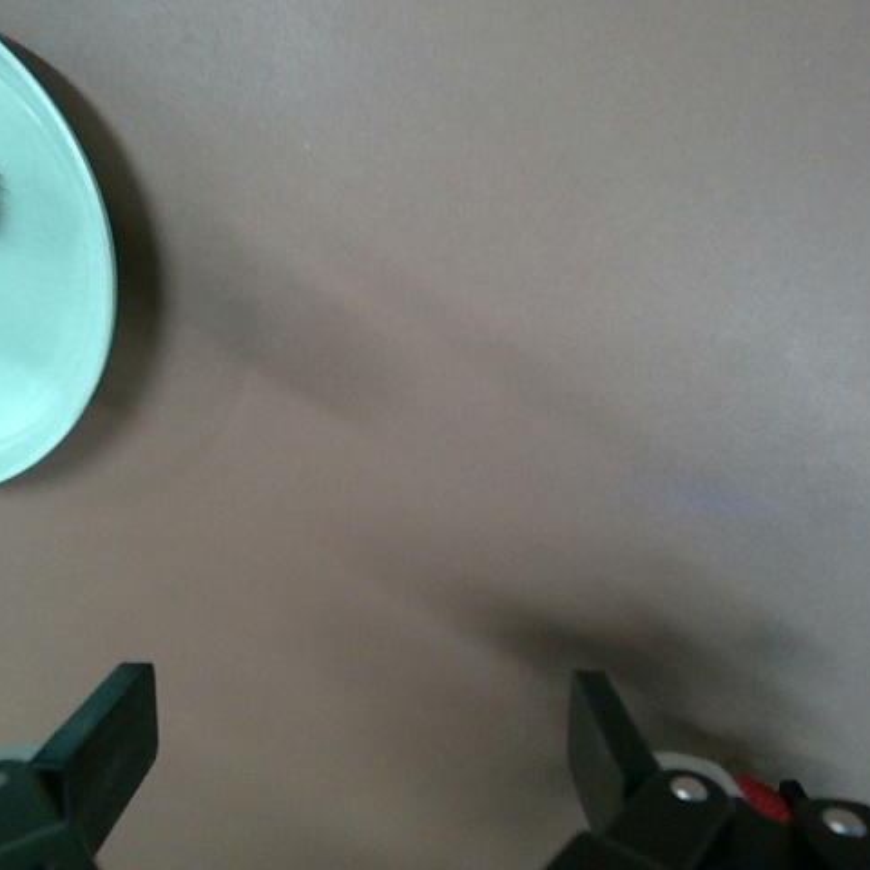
Based on this wrist cam shot, is the round pale mint-green plate seen at (42, 388) left of where the TCP is now?
Answer: Yes
tcp to the round pale mint-green plate seen at (42, 388) along the approach axis, how far
Answer: 14.1cm
in gripper-cam coordinates, is the round pale mint-green plate seen at (42, 388) an up move or a down move?
Answer: Up
